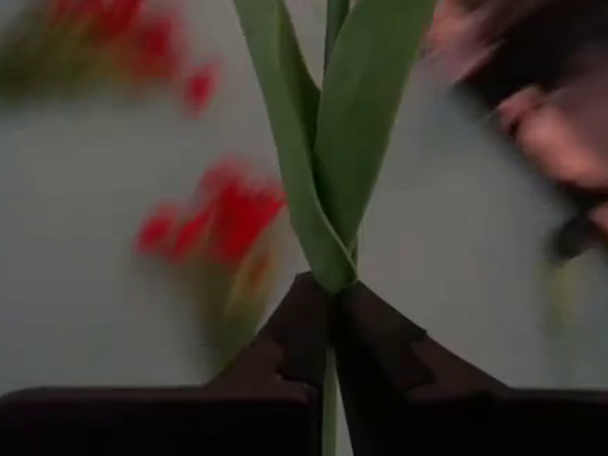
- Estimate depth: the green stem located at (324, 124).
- approximately 0.089 m
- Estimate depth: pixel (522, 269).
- approximately 0.514 m
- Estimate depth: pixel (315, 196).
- approximately 0.094 m
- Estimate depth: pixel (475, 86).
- approximately 0.563 m
